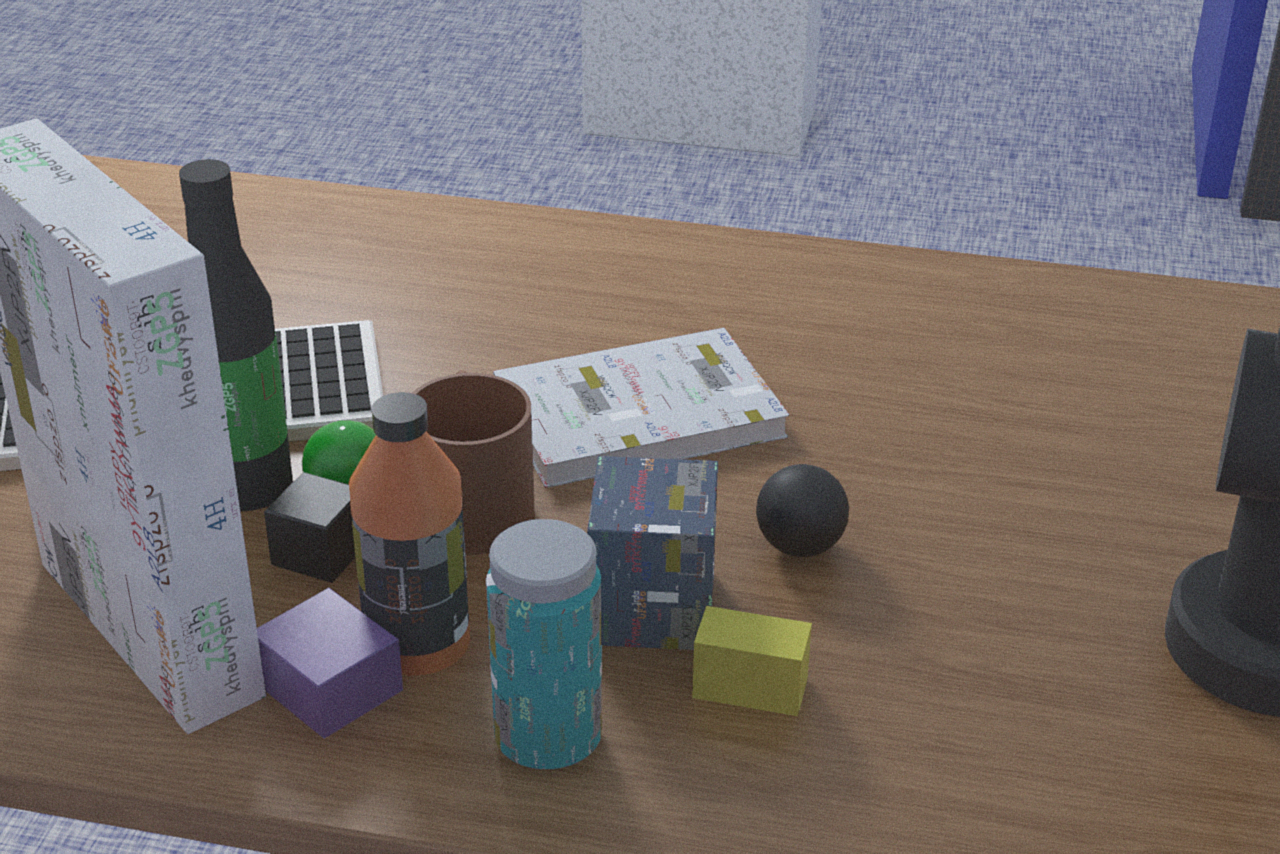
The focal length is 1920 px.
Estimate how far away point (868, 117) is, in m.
3.774
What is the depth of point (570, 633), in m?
0.994
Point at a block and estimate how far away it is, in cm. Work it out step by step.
Position in the image: (751, 660)
Opposite edges: (694, 651), (807, 670)
Apparent size = sqrt((807 - 694)**2 + (670 - 651)**2) = 115 px
Real size ~ 6.5 cm
Distance = focal length * real size / apparent size = 1920 * 6.5 / 115 = 108.5 cm
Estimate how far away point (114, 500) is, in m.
1.024
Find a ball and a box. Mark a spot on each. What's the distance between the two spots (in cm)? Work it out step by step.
Ball: pixel (802, 510), depth ~ 117.0 cm
Box: pixel (328, 662), depth ~ 106.4 cm
Difference in the image plane ~ 28.4 cm
Depth difference = 117.0 - 106.4 = 10.6 cm
Total distance = sqrt(difference in the image plane**2 + depth difference**2) = sqrt(28.4**2 + 10.6**2) = 30.3 cm
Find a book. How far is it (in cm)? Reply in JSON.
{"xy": [645, 404], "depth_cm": 131.4}
